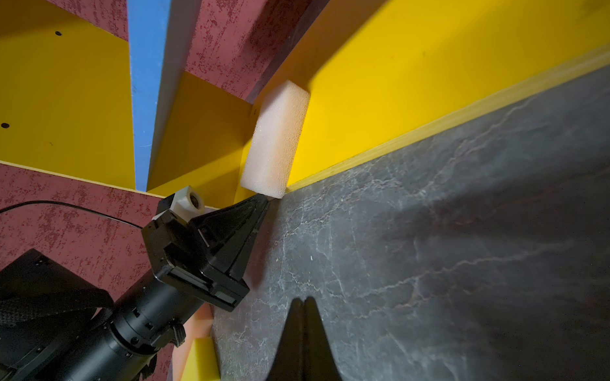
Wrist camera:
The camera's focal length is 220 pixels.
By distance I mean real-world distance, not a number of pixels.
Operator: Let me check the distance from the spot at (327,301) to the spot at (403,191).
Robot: Somewhere around 3.6 in.
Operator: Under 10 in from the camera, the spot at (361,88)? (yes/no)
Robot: yes
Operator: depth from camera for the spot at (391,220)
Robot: That's 5.3 in.
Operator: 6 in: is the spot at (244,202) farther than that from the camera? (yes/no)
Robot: yes
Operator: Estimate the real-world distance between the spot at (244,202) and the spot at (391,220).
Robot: It comes to 5.9 in.
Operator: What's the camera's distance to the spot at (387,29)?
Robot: Its depth is about 6.3 in.
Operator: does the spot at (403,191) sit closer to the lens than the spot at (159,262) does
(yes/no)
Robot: yes
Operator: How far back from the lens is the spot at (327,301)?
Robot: I'd say 6.4 in.
